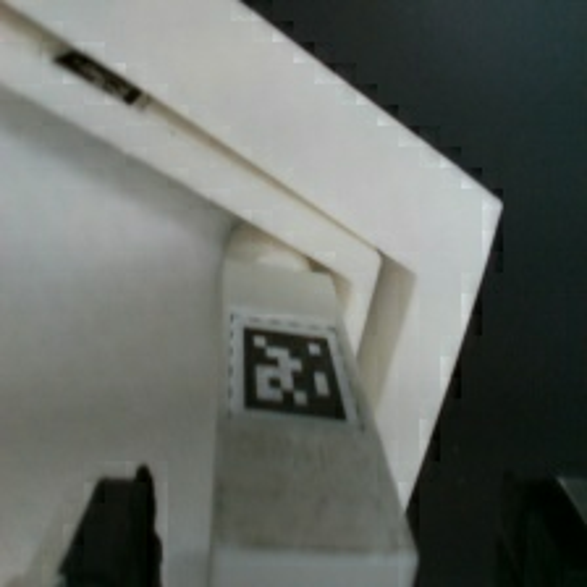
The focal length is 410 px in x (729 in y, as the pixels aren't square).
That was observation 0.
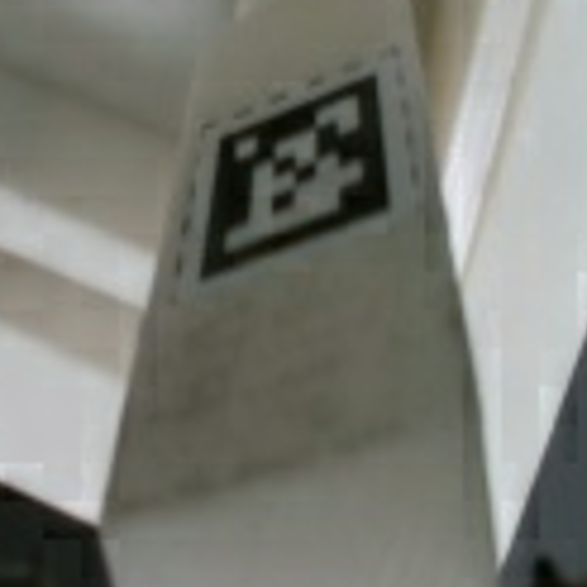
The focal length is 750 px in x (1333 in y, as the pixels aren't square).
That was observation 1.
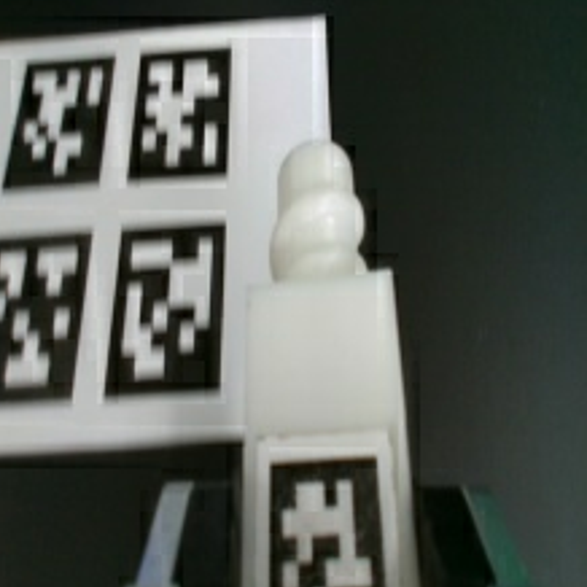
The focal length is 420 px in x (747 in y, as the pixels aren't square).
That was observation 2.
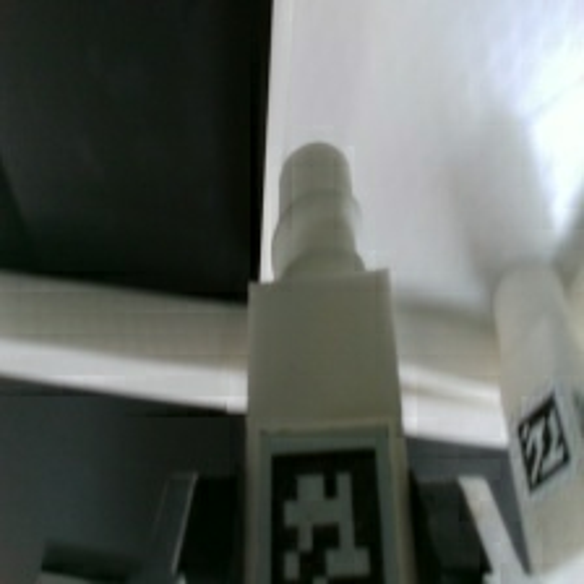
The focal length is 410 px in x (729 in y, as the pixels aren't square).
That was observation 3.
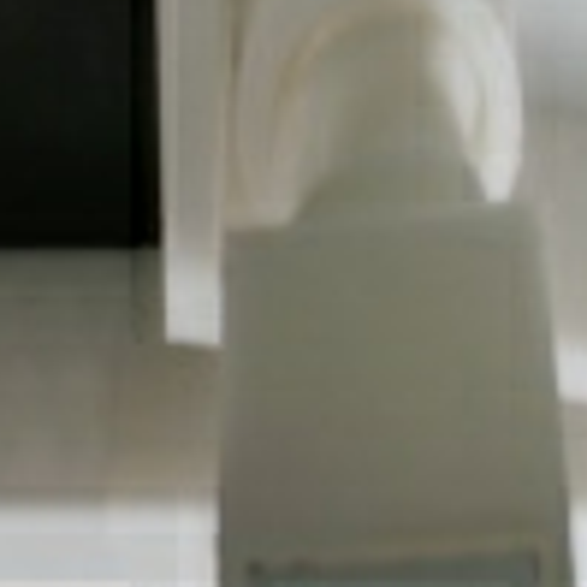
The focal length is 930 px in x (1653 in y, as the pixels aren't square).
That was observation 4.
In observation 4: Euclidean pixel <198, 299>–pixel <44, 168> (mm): 44
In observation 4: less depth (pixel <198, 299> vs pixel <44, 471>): pixel <198, 299>
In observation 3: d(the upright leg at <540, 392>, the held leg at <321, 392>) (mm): 177
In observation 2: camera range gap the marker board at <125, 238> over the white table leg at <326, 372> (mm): 114
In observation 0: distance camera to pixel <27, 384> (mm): 140
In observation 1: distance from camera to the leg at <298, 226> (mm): 79
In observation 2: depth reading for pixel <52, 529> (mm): 162
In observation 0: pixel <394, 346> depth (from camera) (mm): 127
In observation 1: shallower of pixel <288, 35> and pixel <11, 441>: pixel <288, 35>
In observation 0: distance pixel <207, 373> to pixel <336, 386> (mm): 72
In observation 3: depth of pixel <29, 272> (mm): 257
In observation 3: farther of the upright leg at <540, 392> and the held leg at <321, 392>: upright leg
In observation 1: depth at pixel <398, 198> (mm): 77
